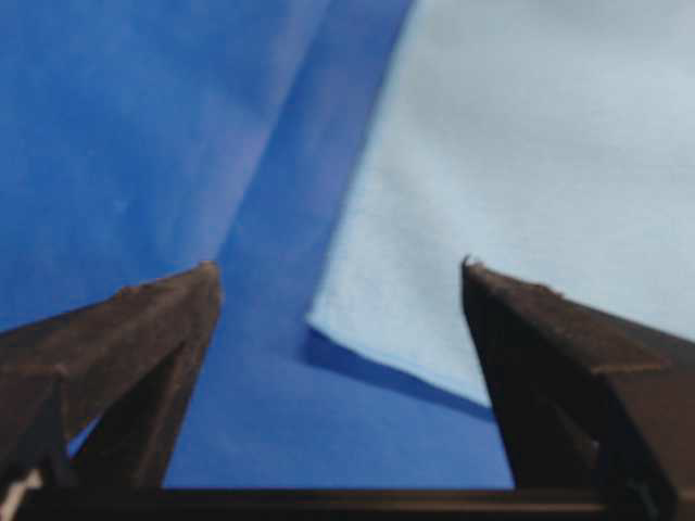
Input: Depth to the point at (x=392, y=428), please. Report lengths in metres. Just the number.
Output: 0.217
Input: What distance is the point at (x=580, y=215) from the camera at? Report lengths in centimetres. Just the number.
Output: 24.5
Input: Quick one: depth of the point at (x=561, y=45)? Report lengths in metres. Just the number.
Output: 0.276
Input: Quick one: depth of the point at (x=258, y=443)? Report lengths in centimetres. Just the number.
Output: 21.4
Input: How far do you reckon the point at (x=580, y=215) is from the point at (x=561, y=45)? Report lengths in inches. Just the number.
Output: 3.0
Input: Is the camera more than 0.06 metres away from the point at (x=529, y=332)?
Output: yep
